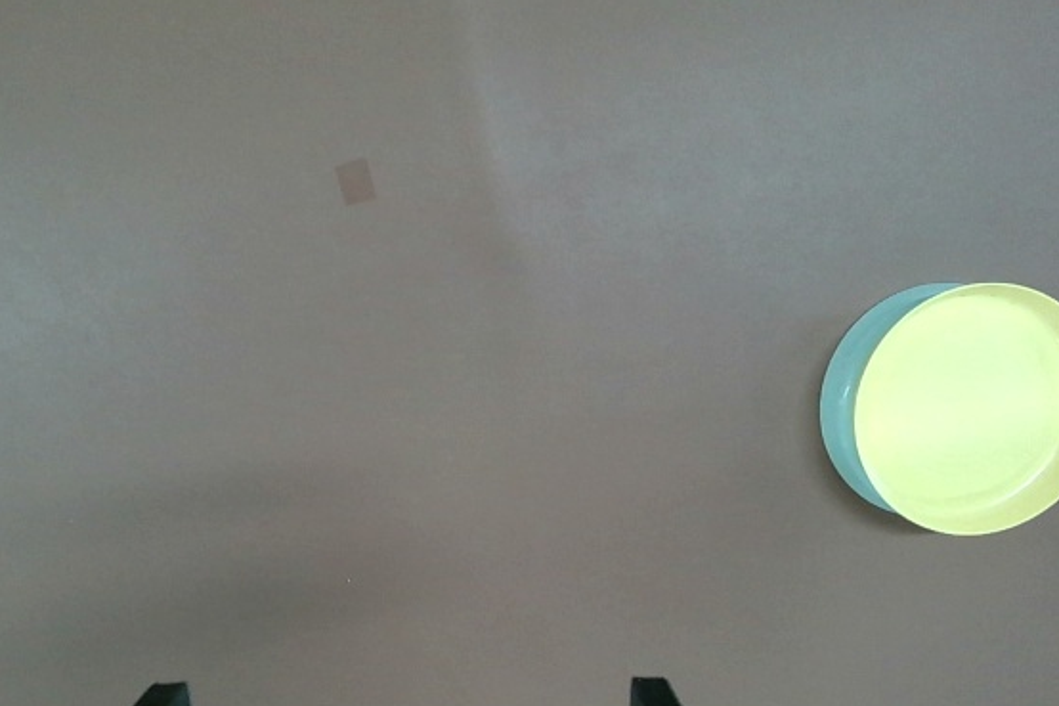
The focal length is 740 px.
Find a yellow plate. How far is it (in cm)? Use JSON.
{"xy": [962, 387], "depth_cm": 53.7}
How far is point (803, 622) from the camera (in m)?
0.592
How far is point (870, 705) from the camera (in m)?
0.603
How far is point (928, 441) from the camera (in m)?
0.545
